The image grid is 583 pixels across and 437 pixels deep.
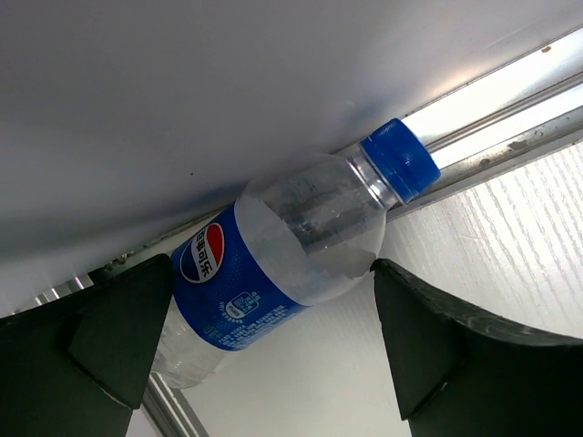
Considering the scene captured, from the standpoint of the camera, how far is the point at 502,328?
0.237ft

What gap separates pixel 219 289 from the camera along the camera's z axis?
13.7 cm

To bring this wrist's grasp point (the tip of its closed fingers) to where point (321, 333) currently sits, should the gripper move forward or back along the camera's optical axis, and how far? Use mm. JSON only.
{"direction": "forward", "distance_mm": 47}

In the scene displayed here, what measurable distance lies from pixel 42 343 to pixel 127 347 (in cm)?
3.9

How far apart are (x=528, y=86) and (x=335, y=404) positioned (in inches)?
7.39

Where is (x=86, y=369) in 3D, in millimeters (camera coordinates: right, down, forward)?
(-48, 36, 86)

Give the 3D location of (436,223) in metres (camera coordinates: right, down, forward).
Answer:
(0.070, 0.001, 0.164)

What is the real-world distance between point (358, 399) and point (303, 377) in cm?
3.3

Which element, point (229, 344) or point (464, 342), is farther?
point (229, 344)

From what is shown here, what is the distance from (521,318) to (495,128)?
0.089 m

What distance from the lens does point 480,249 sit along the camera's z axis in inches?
6.39

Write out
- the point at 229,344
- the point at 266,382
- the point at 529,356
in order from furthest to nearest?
the point at 266,382 → the point at 229,344 → the point at 529,356

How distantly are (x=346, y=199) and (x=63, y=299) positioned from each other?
0.097 meters

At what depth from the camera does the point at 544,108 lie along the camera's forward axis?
14.4 cm

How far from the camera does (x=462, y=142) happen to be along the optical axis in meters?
0.154

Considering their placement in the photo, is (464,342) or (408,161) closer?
(464,342)

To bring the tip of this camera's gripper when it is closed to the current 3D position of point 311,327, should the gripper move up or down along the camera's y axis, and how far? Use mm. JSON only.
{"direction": "down", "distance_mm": 41}

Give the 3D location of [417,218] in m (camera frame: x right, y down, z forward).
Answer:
(0.062, -0.001, 0.165)

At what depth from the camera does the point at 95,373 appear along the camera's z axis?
0.294 ft

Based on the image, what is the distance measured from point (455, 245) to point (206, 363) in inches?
4.91

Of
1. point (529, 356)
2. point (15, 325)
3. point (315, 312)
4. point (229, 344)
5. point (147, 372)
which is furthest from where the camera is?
point (315, 312)

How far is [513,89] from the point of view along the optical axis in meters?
0.146

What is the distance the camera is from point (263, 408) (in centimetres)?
22.3

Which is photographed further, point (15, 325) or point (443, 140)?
point (443, 140)

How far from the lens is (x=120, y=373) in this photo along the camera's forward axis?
10.3 cm

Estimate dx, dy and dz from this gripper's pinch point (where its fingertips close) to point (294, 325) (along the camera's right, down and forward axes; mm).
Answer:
(11, 41, 50)

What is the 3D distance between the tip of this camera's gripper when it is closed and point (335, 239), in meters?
0.030
